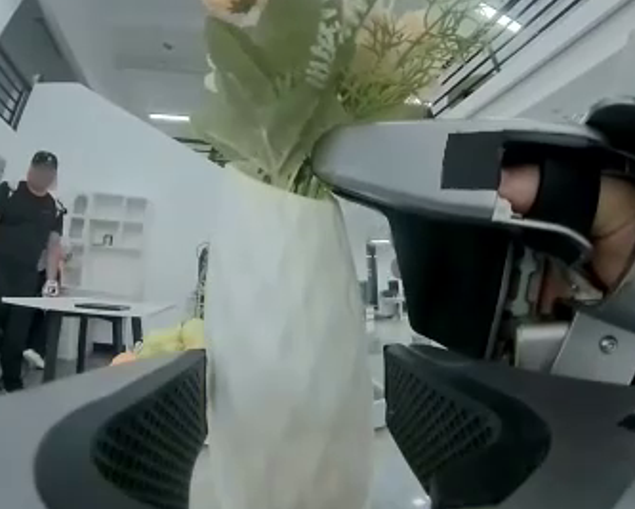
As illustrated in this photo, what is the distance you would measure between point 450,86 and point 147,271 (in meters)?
4.209

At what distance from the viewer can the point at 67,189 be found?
2.488 metres

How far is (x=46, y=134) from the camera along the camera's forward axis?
2369 mm

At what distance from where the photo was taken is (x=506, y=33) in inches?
88.14

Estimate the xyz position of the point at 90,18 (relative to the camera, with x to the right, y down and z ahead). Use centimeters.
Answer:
(-346.7, -352.9, 273.0)

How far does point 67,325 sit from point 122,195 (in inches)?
59.50

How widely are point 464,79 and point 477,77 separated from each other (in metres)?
0.177

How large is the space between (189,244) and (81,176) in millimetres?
1507

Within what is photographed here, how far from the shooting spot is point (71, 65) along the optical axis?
3.106 m

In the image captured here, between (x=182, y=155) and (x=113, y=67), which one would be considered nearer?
(x=182, y=155)

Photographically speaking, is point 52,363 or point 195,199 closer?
point 52,363

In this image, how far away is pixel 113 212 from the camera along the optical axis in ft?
8.923

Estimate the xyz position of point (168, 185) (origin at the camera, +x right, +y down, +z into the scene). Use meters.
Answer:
(-1.717, -0.766, 3.001)

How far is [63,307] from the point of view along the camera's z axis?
0.914 metres

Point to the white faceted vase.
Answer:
(286,393)

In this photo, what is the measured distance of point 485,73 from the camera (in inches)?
101.33

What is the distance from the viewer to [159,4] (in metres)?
3.022

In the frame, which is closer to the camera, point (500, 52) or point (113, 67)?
point (500, 52)
